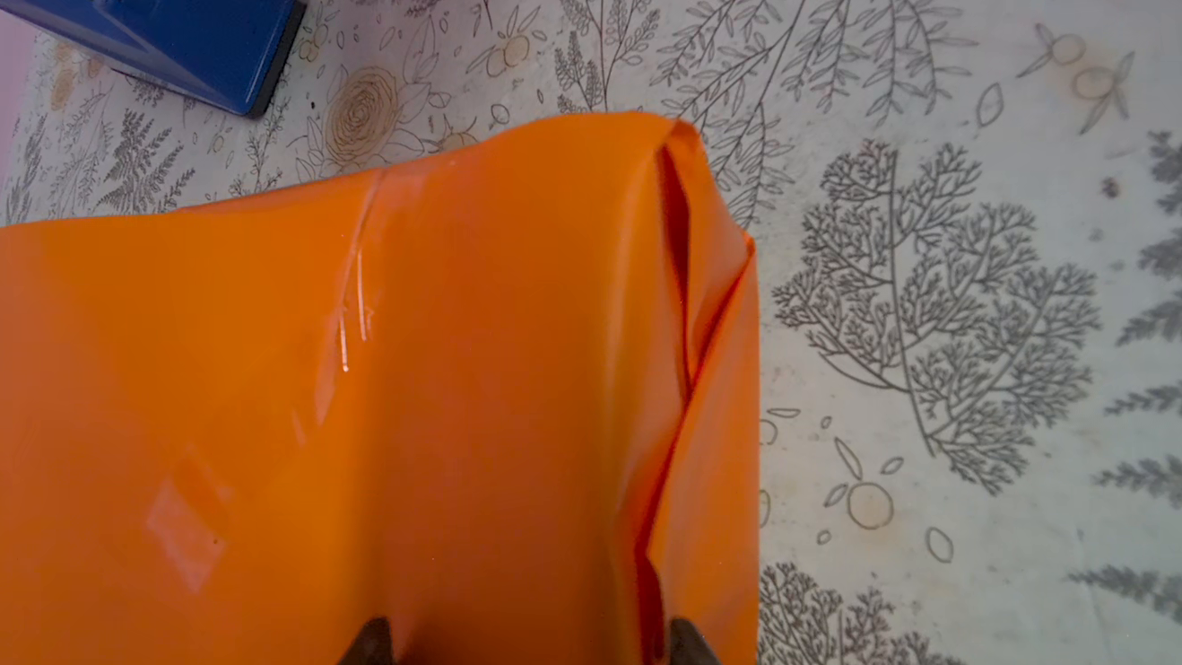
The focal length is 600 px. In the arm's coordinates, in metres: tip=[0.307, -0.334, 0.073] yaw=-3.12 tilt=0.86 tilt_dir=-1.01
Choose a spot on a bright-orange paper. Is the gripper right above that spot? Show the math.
Bright-orange paper: pixel (393, 392)
Where the gripper would land: (527, 653)
Offset right in the image ≈ -0.018 m
Offset up in the image ≈ 0.037 m
Image right, in the arm's axes = (cos(yaw), sin(yaw)) = (cos(-3.12), sin(-3.12)) = (-1.000, -0.022)
Image up, in the arm's axes = (-sin(yaw), cos(yaw)) = (0.022, -1.000)
Move = offset right × image right + offset up × image up = -0.018 × (-1.000, -0.022) + 0.037 × (0.022, -1.000) = (0.019, -0.037) m
Goal = tip + move = (0.307, -0.334) + (0.019, -0.037) = (0.326, -0.371) m
Distance to move = √(0.019² + (-0.037)²) = 0.042 m
Lined up (within 0.02 m)? 0.042 ≥ 0.02, so no
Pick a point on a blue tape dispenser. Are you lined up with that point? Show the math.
Blue tape dispenser: pixel (172, 3)
Where the gripper would land: (527, 653)
Offset right in the image ≈ -0.167 m
Offset up in the image ≈ 0.190 m
Image right, in the arm's axes = (cos(yaw), sin(yaw)) = (cos(-3.12), sin(-3.12)) = (-1.000, -0.022)
Image up, in the arm's axes = (-sin(yaw), cos(yaw)) = (0.022, -1.000)
Move = offset right × image right + offset up × image up = -0.167 × (-1.000, -0.022) + 0.190 × (0.022, -1.000) = (0.171, -0.186) m
Goal = tip + move = (0.307, -0.334) + (0.171, -0.186) = (0.478, -0.520) m
Distance to move = √(0.171² + (-0.186)²) = 0.253 m
Lined up (within 0.02 m)? 0.253 ≥ 0.02, so no
